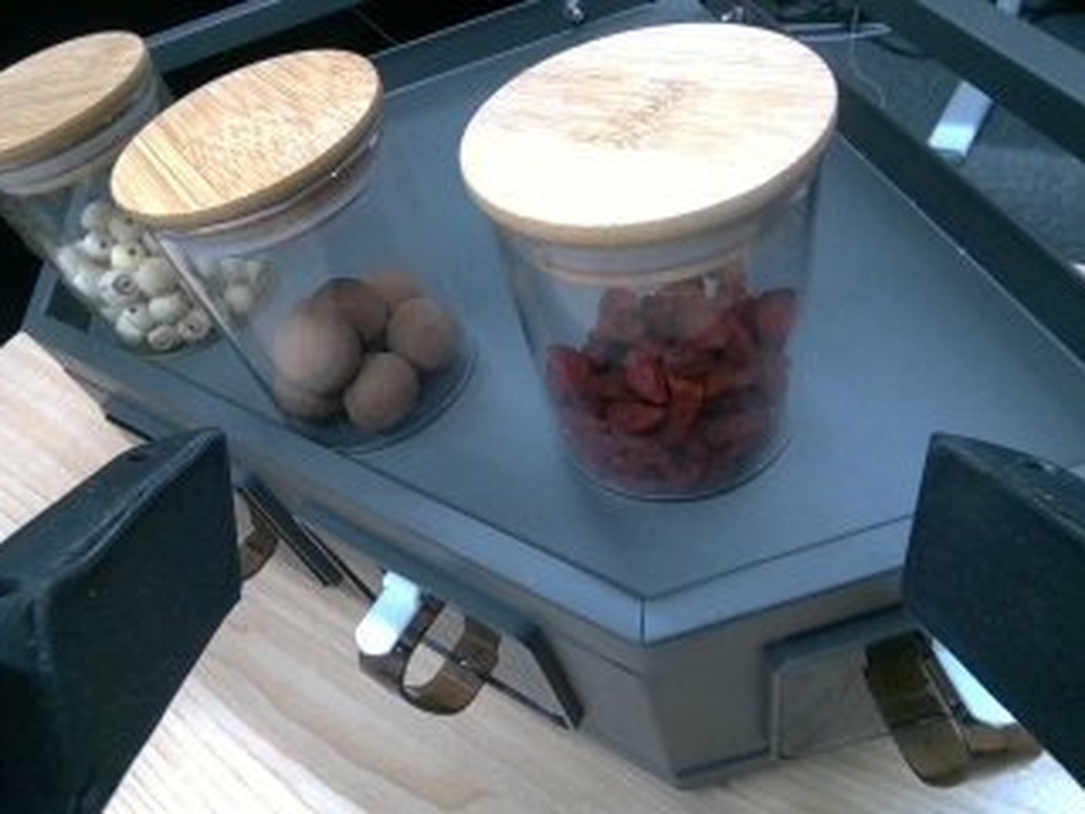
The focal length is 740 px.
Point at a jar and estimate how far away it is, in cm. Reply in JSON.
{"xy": [642, 147], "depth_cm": 12.7}
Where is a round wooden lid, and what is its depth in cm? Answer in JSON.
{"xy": [38, 110], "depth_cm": 21.0}
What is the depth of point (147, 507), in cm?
7.2
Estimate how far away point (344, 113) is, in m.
0.16
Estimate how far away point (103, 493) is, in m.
0.07
